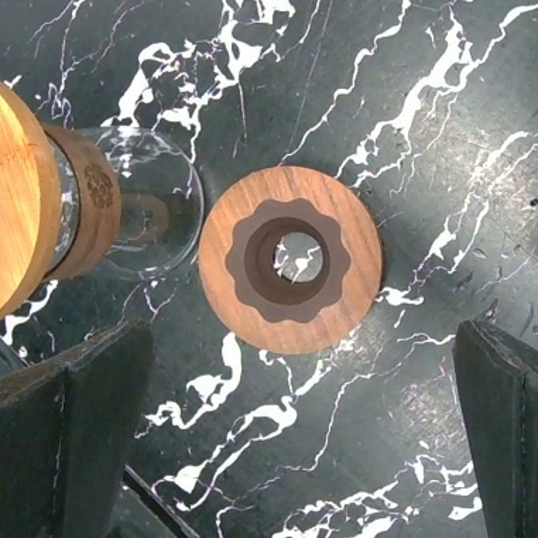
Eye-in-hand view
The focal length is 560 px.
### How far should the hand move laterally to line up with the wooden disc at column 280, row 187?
left: 1.7 cm

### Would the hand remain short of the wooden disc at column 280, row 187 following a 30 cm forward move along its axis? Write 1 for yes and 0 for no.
0

